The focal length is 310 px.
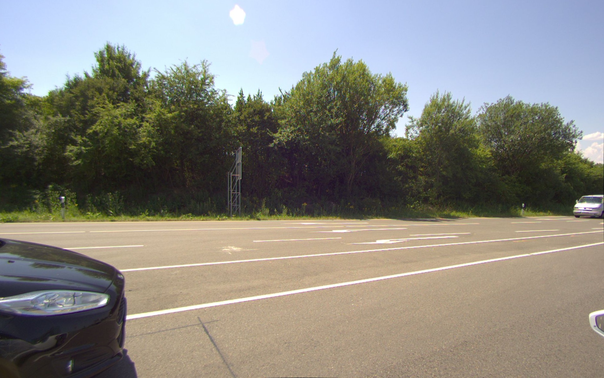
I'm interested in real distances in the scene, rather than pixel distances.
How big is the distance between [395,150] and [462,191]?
846 centimetres

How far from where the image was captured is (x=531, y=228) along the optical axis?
1396 centimetres

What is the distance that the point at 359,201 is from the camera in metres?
25.3

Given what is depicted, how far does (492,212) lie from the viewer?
83.0 feet

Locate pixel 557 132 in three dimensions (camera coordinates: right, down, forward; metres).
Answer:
(26.72, -5.99, 32.66)

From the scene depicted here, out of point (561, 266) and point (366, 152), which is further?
point (366, 152)

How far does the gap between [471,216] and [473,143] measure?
10023 mm

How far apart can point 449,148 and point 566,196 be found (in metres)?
25.0

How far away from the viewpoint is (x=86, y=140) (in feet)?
60.3

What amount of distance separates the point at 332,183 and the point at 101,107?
1797cm

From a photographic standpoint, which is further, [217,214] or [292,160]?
[292,160]

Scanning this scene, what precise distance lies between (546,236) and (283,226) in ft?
32.7

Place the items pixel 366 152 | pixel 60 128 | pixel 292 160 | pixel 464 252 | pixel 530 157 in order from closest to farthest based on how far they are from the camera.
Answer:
pixel 464 252
pixel 60 128
pixel 292 160
pixel 366 152
pixel 530 157

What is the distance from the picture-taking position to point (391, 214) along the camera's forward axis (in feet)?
69.0

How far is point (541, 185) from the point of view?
3917cm

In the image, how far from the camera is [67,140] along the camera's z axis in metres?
20.0

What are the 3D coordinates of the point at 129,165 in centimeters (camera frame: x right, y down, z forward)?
(-1152, -164, 2040)

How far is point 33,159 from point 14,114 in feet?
9.77

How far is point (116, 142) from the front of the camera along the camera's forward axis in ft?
61.4

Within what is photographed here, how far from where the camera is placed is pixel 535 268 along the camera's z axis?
20.7 feet

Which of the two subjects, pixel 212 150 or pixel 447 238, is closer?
pixel 447 238

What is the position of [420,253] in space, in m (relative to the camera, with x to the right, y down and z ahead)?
(2.88, 1.48, 7.69)

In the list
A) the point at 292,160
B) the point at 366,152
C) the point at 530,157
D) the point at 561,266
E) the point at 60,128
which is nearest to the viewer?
the point at 561,266
